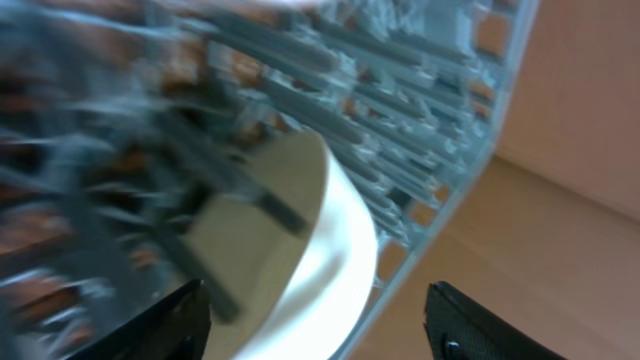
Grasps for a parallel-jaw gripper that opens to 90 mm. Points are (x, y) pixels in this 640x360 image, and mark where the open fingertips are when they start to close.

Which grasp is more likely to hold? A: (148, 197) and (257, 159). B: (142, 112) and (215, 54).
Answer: A

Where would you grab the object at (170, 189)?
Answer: [[180, 191], [238, 138]]

